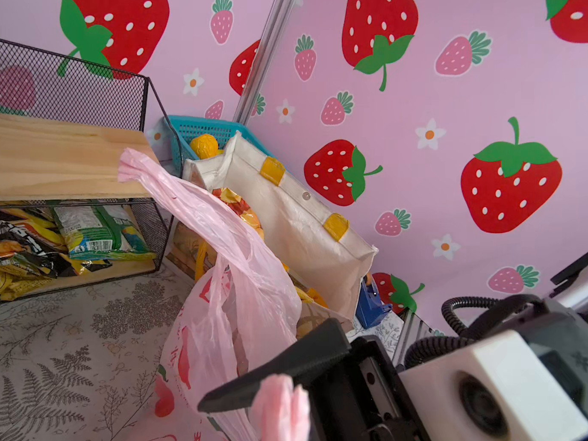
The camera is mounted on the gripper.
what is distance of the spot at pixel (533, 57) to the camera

561 mm.

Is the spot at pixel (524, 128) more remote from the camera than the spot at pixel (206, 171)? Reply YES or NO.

YES.

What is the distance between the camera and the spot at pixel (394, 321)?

741 mm.

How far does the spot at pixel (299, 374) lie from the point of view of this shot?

142 mm.

